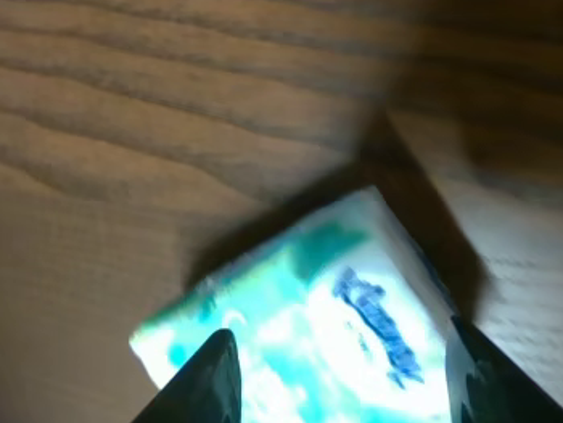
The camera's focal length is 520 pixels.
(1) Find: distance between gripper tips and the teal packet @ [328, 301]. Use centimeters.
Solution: It's 2.0 centimeters.
